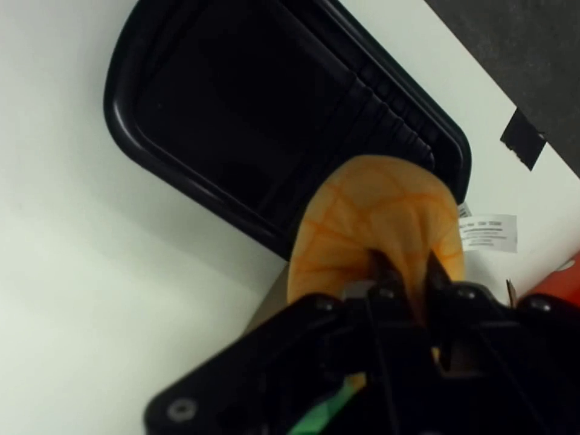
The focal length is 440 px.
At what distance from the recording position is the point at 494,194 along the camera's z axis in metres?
0.381

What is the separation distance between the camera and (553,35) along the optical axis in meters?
1.228

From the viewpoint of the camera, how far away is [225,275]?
303 mm

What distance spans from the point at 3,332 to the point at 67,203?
80 mm

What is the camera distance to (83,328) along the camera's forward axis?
0.276m

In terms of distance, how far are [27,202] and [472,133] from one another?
32.5 centimetres

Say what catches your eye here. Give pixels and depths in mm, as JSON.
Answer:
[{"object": "black tray", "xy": [241, 121], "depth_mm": 293}]

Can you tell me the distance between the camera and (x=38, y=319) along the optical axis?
0.267m

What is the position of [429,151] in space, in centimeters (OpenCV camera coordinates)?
(11.1, -5.3, 34.6)

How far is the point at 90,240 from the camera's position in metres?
0.271

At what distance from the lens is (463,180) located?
1.093 feet

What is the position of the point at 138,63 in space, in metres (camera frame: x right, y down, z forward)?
(-0.081, -0.082, 0.242)

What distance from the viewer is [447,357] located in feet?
0.410

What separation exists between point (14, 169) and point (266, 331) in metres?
0.212

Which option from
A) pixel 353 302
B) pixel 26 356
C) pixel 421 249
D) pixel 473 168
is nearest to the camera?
pixel 353 302

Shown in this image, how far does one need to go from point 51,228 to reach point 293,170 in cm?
15.2

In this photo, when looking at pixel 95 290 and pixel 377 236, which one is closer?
pixel 377 236

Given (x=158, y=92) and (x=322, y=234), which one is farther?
(x=158, y=92)
